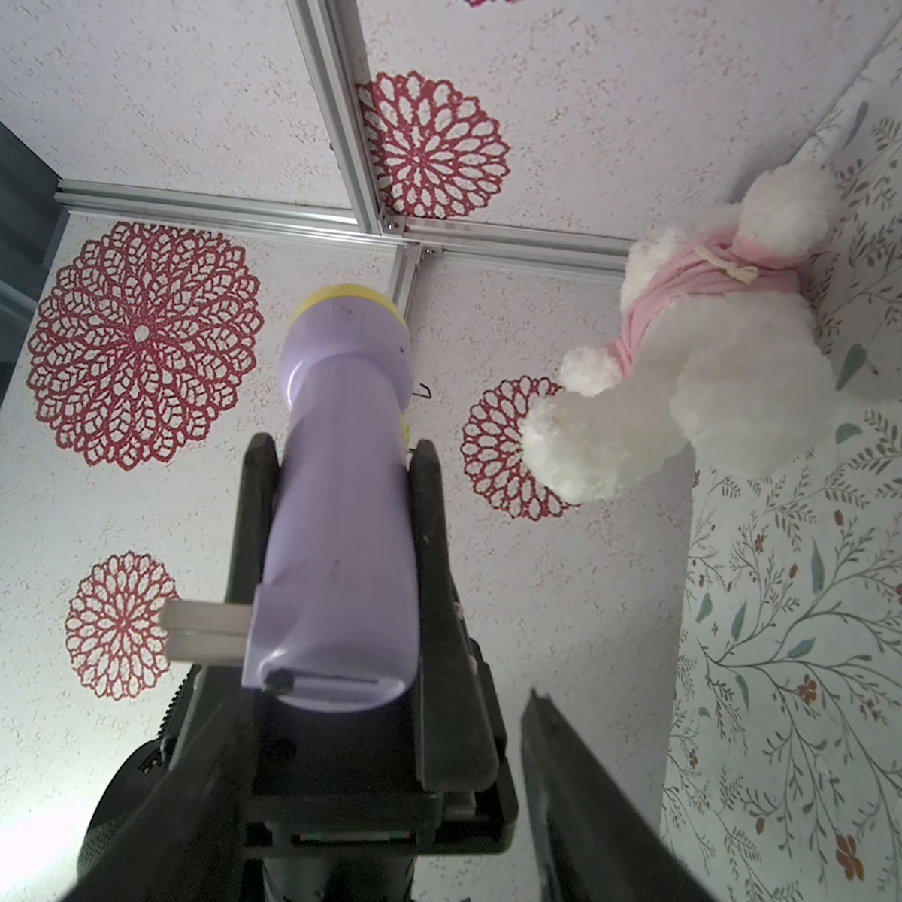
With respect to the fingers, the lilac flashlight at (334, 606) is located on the left.
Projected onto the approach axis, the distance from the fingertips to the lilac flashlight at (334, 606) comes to 0.008 metres.
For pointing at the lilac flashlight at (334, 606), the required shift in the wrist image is up.
